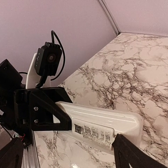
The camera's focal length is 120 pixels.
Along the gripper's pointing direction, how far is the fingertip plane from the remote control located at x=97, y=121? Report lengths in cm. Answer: Roughly 2.4 centimeters.
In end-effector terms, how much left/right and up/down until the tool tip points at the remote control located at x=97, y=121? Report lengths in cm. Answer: Right: 2.9 centimeters and up: 0.3 centimeters.
